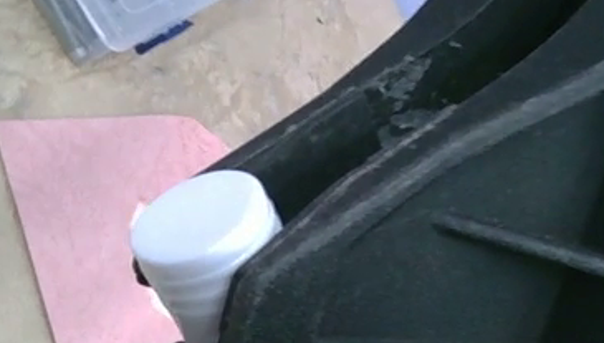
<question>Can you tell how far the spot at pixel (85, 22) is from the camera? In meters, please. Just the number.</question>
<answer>0.364</answer>
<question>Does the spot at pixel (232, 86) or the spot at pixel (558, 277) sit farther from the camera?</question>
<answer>spot at pixel (232, 86)</answer>
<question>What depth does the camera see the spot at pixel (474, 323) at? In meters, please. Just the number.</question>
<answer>0.116</answer>
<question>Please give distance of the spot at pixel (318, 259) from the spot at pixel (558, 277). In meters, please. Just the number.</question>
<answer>0.054</answer>
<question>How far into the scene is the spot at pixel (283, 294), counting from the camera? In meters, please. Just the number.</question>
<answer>0.090</answer>
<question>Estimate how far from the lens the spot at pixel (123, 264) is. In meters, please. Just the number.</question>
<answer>0.371</answer>
